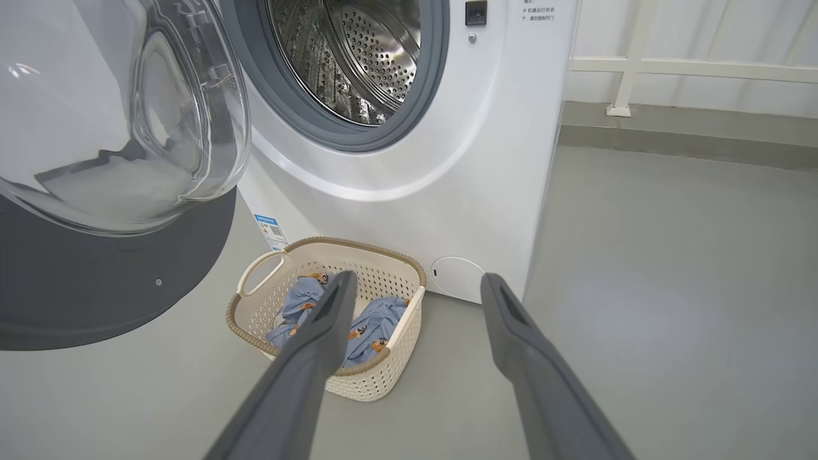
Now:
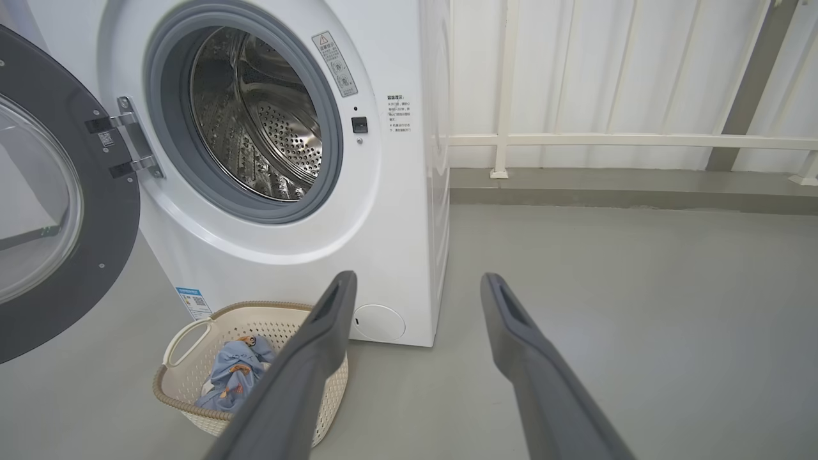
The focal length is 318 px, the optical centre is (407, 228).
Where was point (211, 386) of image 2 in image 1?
[282, 319]
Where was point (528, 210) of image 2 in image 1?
[651, 160]
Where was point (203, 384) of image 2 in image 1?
[275, 316]
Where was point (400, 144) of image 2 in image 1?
[533, 40]
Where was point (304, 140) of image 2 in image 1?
[390, 56]
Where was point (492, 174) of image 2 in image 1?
[610, 110]
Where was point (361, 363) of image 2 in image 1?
[434, 318]
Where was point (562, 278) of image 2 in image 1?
[695, 250]
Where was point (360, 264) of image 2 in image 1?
[447, 208]
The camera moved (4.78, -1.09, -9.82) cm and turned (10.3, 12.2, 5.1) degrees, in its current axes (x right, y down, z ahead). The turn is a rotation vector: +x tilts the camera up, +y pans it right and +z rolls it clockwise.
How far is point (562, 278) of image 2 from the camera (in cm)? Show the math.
Match in image 1: (695, 250)
Lens distortion: too large to triangulate
Depth ~ 82.6 cm
